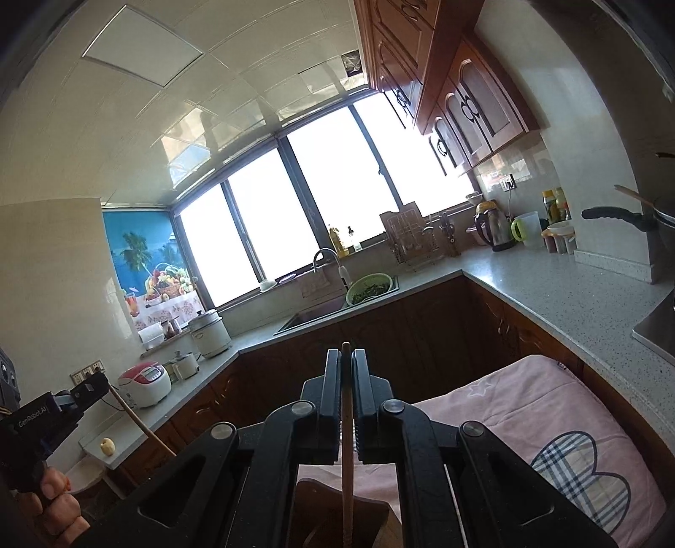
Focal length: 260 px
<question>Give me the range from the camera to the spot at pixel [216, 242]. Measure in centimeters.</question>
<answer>213.8 centimeters or so.</answer>
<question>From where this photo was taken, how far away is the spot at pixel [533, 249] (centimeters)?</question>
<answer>Roughly 88.9 centimeters.</answer>
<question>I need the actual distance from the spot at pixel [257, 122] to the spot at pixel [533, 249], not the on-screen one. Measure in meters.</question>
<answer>1.975 meters</answer>
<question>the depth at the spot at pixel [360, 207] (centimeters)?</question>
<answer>The camera is 191.2 centimeters from the spot at pixel [360, 207].</answer>
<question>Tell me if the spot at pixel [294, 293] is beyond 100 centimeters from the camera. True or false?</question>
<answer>true</answer>
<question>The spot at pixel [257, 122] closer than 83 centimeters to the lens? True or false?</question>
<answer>false</answer>
